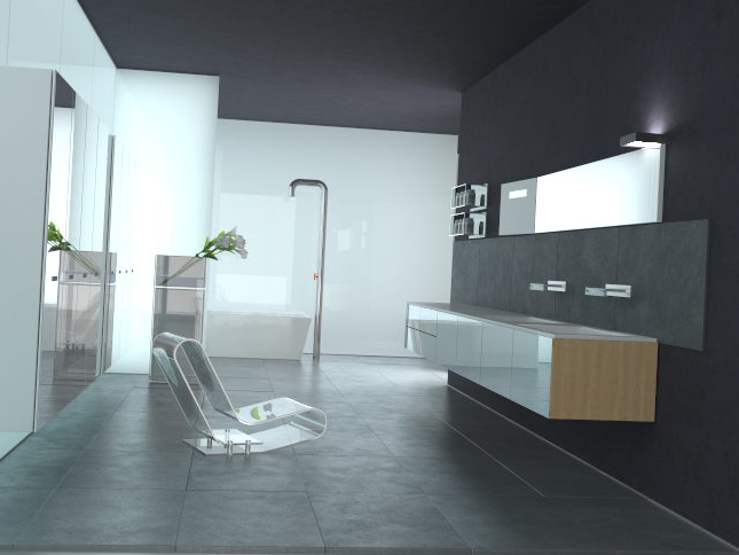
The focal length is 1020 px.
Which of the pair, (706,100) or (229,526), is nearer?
(229,526)

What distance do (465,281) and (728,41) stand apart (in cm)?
657

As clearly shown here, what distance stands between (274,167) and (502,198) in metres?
6.94

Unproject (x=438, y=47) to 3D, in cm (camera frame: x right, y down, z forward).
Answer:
(72, -239, 1053)

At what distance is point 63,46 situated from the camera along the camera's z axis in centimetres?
873

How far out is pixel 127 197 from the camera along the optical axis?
10.9 meters

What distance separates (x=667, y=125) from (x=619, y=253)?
1110 millimetres

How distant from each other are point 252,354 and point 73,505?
955cm

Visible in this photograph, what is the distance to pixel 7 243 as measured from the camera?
20.3ft

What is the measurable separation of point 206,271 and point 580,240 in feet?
19.0

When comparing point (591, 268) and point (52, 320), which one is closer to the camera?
point (52, 320)

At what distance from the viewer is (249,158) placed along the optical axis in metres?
16.6

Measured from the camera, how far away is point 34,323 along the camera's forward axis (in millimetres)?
6211

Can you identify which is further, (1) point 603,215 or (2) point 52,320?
(1) point 603,215

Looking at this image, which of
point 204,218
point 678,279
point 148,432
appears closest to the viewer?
point 678,279

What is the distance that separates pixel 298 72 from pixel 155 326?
137 inches

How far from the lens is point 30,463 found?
23.0ft

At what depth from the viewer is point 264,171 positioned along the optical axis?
16.6 meters

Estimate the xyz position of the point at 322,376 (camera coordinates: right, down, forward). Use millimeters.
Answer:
(-619, 1306, 13430)

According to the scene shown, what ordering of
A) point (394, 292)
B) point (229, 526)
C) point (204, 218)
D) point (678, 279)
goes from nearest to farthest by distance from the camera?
point (229, 526)
point (678, 279)
point (204, 218)
point (394, 292)

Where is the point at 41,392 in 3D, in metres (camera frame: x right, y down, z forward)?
(-2.03, 0.71, 6.32)

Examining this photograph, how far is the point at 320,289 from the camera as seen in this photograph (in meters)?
16.0

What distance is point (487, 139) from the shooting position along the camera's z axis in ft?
38.4
